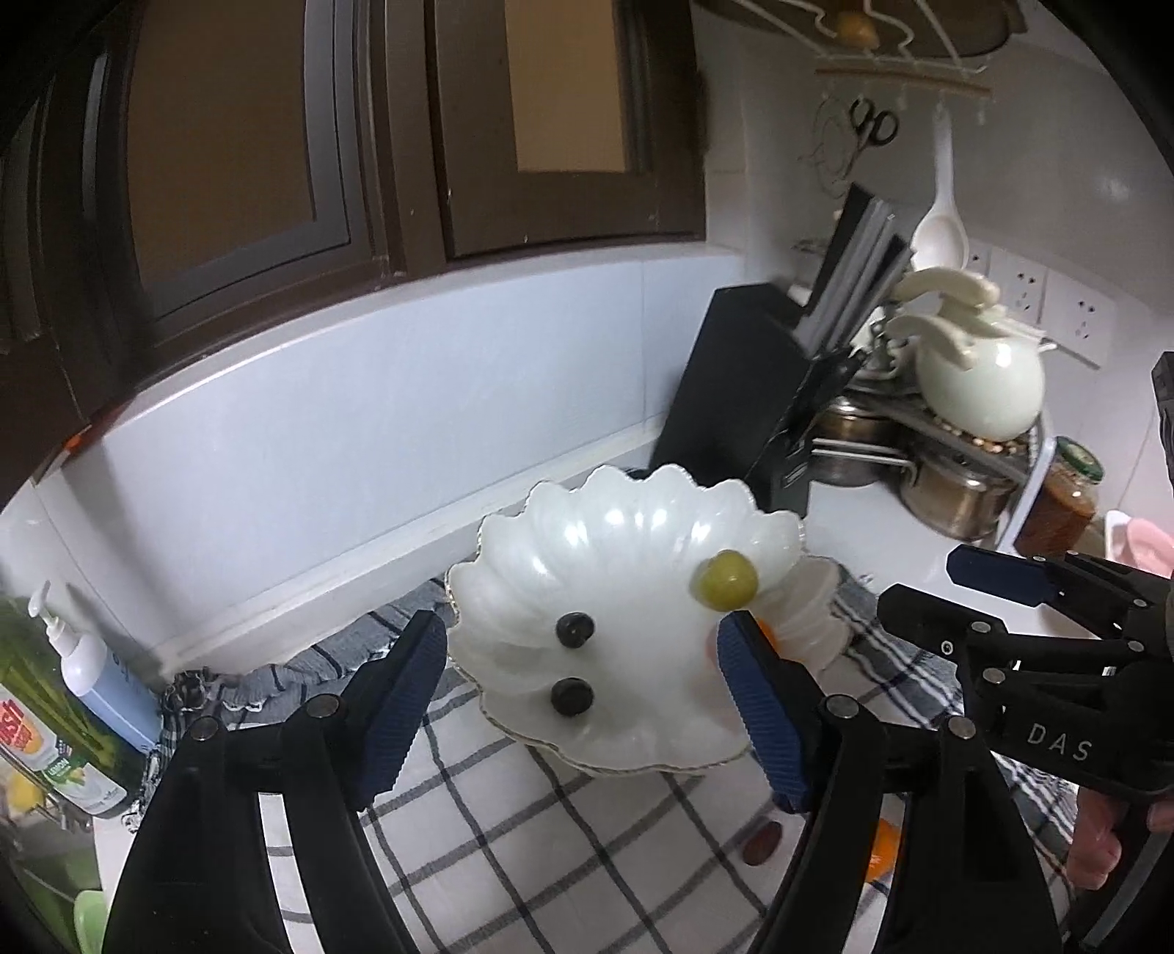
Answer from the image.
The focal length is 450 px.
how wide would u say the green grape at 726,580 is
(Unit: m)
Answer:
Approximately 0.049 m
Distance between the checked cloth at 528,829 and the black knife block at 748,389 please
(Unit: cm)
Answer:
Approximately 36.3 cm
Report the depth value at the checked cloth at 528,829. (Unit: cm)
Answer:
Approximately 22.3 cm
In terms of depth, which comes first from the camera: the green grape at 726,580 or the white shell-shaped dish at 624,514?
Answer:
The green grape
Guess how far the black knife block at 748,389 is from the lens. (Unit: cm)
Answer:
Approximately 34.7 cm
